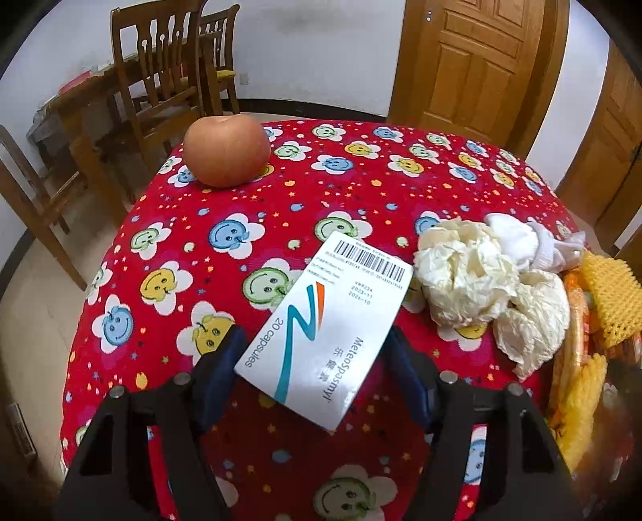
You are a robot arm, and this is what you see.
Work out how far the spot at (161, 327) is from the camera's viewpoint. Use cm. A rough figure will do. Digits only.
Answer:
12
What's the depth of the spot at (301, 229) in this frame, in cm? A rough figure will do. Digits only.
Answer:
17
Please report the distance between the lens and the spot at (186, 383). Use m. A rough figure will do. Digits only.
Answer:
0.07
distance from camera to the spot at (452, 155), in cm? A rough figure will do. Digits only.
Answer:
25
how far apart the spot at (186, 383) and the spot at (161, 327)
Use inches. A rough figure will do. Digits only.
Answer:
3
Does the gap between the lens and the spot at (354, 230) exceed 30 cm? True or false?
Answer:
false
